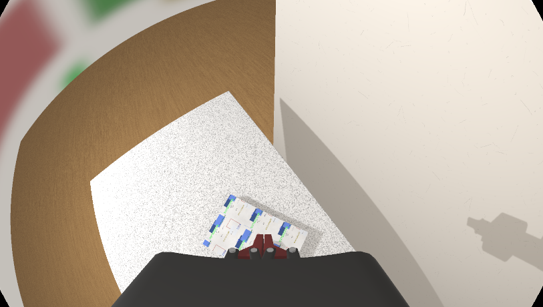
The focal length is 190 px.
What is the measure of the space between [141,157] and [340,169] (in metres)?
0.750

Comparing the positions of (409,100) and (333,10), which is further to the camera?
(333,10)

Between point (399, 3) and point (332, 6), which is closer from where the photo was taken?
point (399, 3)

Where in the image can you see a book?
[245, 227]

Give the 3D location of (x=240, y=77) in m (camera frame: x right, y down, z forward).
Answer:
(-0.312, -0.779, 1.796)

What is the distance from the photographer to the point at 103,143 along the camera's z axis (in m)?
1.459

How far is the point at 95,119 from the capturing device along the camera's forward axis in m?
1.621

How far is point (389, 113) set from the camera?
38.8cm

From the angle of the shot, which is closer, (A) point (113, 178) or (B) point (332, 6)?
(B) point (332, 6)

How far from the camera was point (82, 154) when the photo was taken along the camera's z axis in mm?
1397

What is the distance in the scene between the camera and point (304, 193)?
0.499 meters

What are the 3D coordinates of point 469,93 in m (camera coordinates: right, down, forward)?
(0.344, -0.104, 0.184)

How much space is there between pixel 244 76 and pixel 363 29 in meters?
1.642

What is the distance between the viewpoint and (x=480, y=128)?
0.187 meters

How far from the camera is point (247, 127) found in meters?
0.594

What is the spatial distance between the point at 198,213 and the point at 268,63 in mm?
1846

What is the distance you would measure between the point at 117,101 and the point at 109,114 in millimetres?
207

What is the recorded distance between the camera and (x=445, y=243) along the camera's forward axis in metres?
0.348
